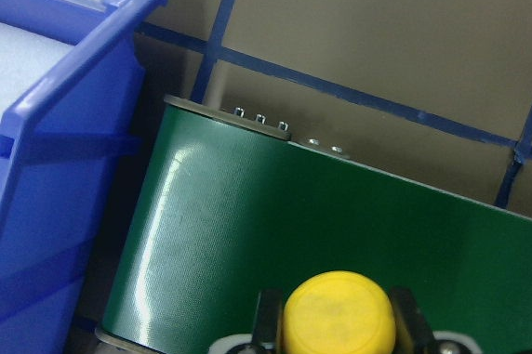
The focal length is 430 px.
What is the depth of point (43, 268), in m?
0.254
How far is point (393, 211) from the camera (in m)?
0.261
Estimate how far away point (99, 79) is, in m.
0.261
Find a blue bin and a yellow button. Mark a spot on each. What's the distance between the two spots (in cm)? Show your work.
Blue bin: at (65, 138), depth ≈ 23.1 cm
Yellow button: at (338, 315), depth ≈ 14.0 cm
Offset in the image plane ≈ 15.2 cm
Depth offset = 23.1 − 14.0 = 9.1 cm
Straight-line distance = √(offset in the image plane² + depth offset²) = √(15.2² + 9.1²) = 17.7 cm
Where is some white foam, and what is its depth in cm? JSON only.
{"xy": [30, 55], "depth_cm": 31.5}
